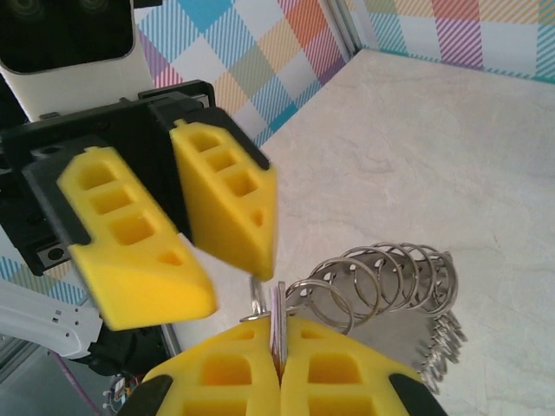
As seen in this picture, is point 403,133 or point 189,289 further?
point 403,133

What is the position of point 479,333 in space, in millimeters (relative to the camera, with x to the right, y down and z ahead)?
(231, 140, 379)

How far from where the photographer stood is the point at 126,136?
134 millimetres

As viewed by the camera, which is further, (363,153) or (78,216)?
(363,153)

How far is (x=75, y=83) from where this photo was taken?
5.21 inches

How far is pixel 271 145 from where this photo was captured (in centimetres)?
78.0

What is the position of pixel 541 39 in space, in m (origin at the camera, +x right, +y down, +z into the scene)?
(0.388, -0.246, 0.490)

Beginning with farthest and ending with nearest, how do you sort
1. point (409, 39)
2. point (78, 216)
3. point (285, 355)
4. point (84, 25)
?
1. point (409, 39)
2. point (84, 25)
3. point (78, 216)
4. point (285, 355)

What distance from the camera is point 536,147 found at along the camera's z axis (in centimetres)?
46.3

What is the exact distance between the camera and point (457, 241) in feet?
1.470

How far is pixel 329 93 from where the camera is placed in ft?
2.546

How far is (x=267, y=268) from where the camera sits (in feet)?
0.360

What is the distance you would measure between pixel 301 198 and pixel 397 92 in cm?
28.5

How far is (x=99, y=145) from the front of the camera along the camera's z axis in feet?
0.386

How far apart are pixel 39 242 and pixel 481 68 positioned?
71.2 cm

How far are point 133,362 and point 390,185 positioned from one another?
0.498 m

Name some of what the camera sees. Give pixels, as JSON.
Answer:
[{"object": "chain", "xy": [381, 282]}]

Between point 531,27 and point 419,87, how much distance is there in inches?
7.22
